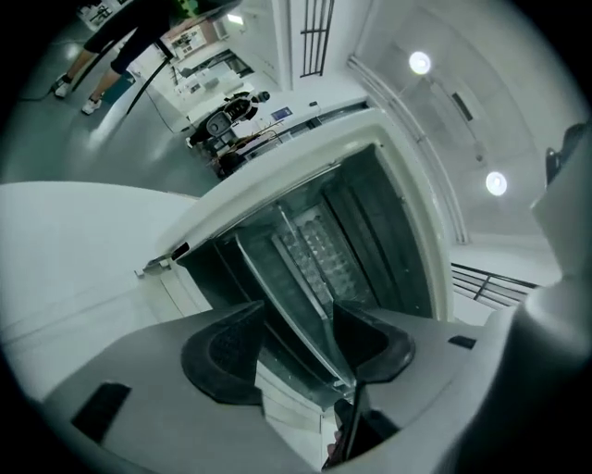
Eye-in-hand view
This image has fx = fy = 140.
Could you estimate how far the surface at <337, 108> is from the camera? Reply in plain English. I'd say 2.78m.
what is distance of the surface at <239, 125> to the camera
Reply in plain English. The camera is 2.53m from the surface at <239, 125>.
Estimate how far from the lens the surface at <196, 126> is. Reply in plain English. 2.11m from the camera.
How far into the scene is the surface at <241, 130>, counting from the camera? Reply in plain English. About 2.54m.
I need to know: is the surface at <247, 150> over 1.4m from the camera? Return a boolean. true
what's the real distance the surface at <337, 108> to the surface at <196, 126>
Reply in plain English. ~3.35m
From where this photo was taken, how far away is the surface at <272, 145>? Reply in plain English. Around 2.87m.
Could you tell me how far apart the surface at <239, 125> and the surface at <272, 145> really are? Reply in plain English. Around 0.91m.
